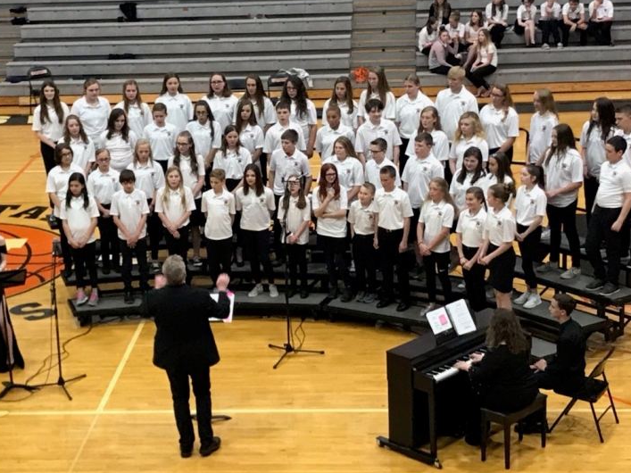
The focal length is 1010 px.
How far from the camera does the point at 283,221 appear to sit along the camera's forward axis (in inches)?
376

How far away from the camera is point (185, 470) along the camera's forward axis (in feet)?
24.5

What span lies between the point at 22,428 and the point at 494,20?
1407 centimetres

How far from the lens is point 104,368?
9106mm

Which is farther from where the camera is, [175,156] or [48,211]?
[48,211]

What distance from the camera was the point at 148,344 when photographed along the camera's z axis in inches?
378

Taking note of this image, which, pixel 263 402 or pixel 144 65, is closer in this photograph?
pixel 263 402

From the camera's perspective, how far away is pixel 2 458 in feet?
25.2

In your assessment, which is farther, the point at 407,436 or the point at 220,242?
the point at 220,242

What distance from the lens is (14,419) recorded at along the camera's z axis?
828cm

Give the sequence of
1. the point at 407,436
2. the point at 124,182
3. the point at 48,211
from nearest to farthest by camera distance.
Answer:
the point at 407,436 → the point at 124,182 → the point at 48,211

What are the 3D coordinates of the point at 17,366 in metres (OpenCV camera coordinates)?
(-2.74, 1.19, 9.18)

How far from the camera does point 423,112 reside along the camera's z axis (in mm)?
9815

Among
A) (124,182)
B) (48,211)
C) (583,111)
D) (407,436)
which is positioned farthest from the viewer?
(583,111)

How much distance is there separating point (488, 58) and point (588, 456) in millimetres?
11946

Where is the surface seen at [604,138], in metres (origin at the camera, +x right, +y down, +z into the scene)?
(2.70, -0.91, 9.48)

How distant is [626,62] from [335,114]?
37.3 ft

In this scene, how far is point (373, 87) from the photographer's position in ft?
35.3

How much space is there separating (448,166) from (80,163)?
384 cm

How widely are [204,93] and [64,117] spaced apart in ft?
28.6

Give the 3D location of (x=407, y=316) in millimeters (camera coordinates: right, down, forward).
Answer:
(862, 749, 9466)

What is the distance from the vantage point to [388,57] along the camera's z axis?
20406mm

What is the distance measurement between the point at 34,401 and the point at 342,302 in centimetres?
306
